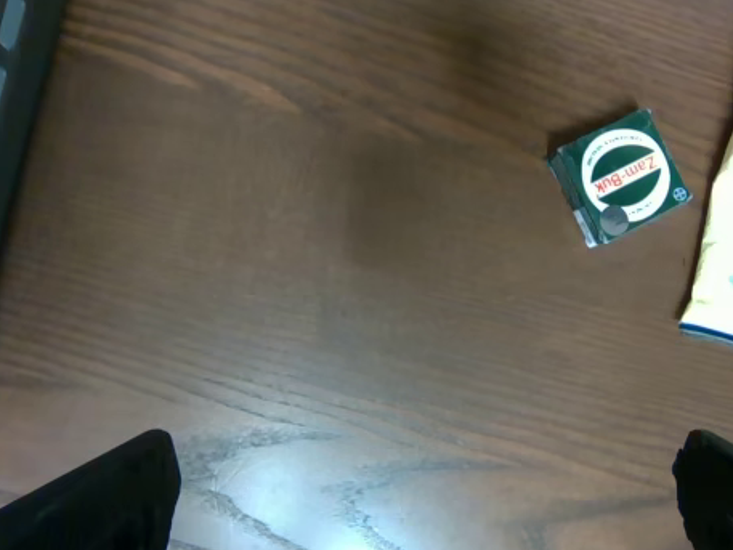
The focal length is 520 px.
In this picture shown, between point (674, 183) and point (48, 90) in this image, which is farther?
point (48, 90)

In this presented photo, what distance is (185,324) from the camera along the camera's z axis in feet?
1.012

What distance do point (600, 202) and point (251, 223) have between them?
0.666 ft

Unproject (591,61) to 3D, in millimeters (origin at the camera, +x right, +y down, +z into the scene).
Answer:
(144, -137, 320)

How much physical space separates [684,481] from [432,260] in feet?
0.751

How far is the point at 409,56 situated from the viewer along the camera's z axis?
1.048 ft

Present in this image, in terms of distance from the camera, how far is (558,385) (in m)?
0.305

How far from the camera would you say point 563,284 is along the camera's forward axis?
12.18 inches

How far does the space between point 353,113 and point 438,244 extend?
0.094 m

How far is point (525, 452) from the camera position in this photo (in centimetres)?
30.3

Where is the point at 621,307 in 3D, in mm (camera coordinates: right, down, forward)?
(159, 20, 308)

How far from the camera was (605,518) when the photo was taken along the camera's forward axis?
11.80 inches

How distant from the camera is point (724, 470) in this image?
0.244 ft

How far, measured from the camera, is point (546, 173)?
1.031 ft

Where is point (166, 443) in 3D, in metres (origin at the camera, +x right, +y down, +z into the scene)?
(-0.036, 0.031, 0.100)

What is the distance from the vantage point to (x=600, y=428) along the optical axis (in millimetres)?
303

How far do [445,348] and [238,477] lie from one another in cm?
13.8

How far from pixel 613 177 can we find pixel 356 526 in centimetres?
25.0

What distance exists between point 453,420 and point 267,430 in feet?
0.352
